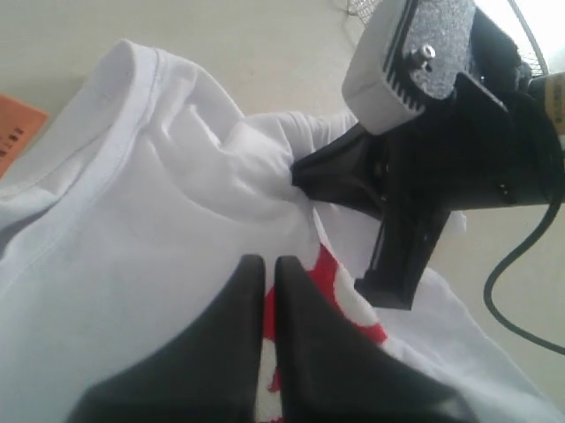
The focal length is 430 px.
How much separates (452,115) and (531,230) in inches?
14.32

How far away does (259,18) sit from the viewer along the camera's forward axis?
1.089ft

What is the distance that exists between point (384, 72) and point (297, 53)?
0.21m

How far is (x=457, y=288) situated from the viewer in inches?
14.31

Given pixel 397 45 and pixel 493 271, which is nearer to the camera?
pixel 397 45

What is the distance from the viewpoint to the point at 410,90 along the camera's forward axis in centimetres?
15.0

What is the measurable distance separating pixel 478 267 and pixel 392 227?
0.785 feet

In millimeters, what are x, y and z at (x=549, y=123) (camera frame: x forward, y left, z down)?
(165, -101, -26)

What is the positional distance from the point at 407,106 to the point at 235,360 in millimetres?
114

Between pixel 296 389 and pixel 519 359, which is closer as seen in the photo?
pixel 296 389

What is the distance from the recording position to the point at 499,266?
0.40m

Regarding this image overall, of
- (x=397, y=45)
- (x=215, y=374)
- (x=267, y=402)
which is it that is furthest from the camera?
(x=267, y=402)

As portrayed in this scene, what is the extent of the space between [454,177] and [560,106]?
0.05 m

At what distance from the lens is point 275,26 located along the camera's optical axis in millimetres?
339

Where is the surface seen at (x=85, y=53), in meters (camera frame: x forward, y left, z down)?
(0.243, 0.108, -0.077)

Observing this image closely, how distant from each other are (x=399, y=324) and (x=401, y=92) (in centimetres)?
19.3

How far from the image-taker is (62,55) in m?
0.23

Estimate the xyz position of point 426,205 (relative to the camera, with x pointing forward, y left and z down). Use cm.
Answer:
(20.2, -6.8, 0.7)

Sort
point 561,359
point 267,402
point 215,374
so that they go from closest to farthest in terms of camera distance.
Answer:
1. point 215,374
2. point 267,402
3. point 561,359

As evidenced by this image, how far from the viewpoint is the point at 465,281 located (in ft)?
1.22

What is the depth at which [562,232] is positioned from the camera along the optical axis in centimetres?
51.0

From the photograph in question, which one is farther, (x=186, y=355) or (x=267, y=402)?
(x=267, y=402)

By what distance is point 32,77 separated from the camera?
22.2cm
